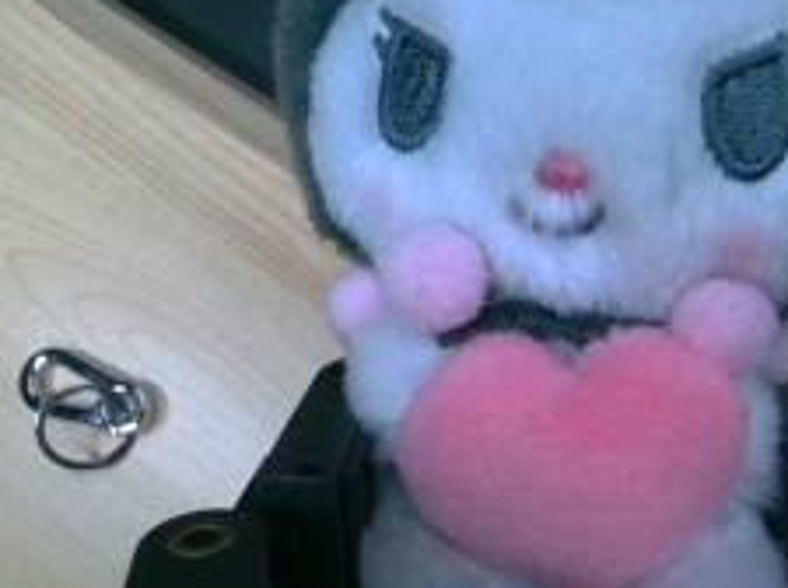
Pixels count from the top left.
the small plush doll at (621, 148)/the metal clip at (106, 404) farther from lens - the metal clip
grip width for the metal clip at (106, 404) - 4.6 cm
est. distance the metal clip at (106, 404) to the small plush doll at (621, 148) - 23.7 cm
